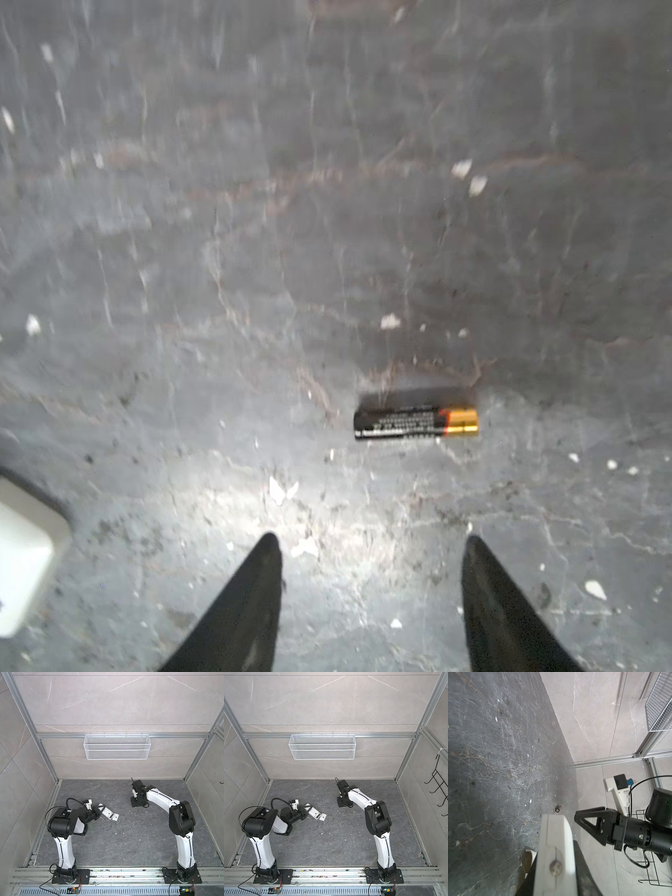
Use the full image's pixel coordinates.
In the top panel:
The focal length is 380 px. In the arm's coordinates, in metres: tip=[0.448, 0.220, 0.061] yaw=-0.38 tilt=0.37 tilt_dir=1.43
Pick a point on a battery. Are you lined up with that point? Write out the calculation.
Battery: at (415, 423)
Where the gripper would land: (380, 464)
Error right in the picture ≈ 0.013 m
Error up in the picture ≈ 0.016 m
Picture right, in the arm's axes = (cos(yaw), sin(yaw)) = (cos(-0.38), sin(-0.38)) = (0.929, -0.371)
Picture up, in the arm's axes = (-sin(yaw), cos(yaw)) = (0.371, 0.929)
Move = error right · picture right + error up · picture up = 0.013 · (0.929, -0.371) + 0.016 · (0.371, 0.929) = (0.018, 0.010) m
Goal = tip + move = (0.448, 0.220) + (0.018, 0.010) = (0.466, 0.230) m
Length of the move = √(0.018² + 0.010²) = 0.021 m
Lined up (within 0.02 m)? 0.021 ≥ 0.02, so no
